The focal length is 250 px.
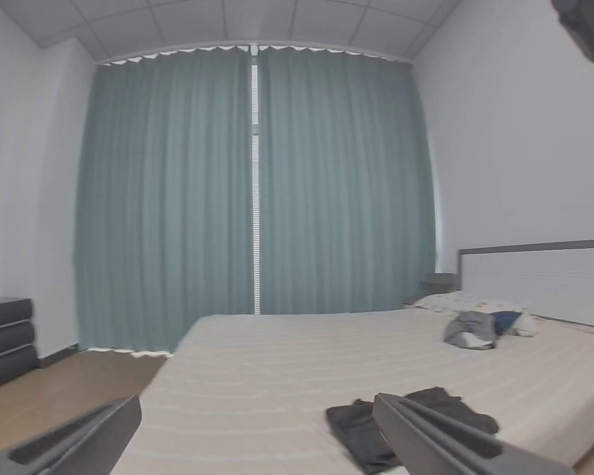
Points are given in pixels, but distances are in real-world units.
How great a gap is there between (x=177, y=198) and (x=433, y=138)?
2.413 metres

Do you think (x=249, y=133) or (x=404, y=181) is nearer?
(x=249, y=133)

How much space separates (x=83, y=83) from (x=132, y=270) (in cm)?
194.4

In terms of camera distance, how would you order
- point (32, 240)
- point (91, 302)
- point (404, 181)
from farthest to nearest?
1. point (404, 181)
2. point (91, 302)
3. point (32, 240)

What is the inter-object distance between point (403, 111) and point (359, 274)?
1.663m

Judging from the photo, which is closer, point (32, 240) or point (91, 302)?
point (32, 240)

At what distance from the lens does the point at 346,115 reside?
226.7cm

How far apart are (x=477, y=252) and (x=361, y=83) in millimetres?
1837

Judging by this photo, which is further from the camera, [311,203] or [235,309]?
[311,203]

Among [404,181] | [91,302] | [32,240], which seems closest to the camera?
[32,240]

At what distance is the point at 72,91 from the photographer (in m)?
1.607

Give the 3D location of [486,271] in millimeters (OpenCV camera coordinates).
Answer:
(1405, 202, 1674)

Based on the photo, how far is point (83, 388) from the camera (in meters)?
1.033

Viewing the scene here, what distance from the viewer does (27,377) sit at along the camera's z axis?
954mm

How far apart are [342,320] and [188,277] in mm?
1213

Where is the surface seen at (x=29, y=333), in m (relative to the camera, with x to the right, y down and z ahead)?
(-1.886, 0.622, 1.103)

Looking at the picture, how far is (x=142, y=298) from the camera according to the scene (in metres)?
1.792

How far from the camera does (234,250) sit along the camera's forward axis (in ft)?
6.438

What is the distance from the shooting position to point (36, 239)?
128.7cm

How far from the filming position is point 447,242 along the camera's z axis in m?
2.171

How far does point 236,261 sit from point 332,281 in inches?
31.38

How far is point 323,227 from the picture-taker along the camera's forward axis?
2.104 meters

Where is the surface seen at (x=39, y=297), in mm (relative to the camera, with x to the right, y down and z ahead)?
(-1889, 383, 1256)
